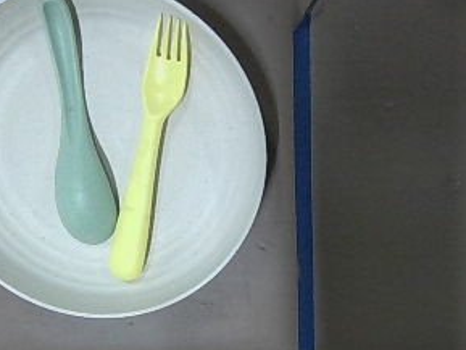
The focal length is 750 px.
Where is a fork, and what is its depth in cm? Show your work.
Pixel: (166, 73)
Endpoints: (122, 279), (178, 19)
Span in pixels = √((178 - 122)² + (279 - 19)²) = 266 px
Physical span ≈ 16.1 cm
Depth = focal length × physical span / span in pixels = 750 × 16.1 / 266 = 45.4 cm
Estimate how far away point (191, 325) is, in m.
0.486
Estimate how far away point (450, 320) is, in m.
0.474
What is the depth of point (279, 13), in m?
0.432
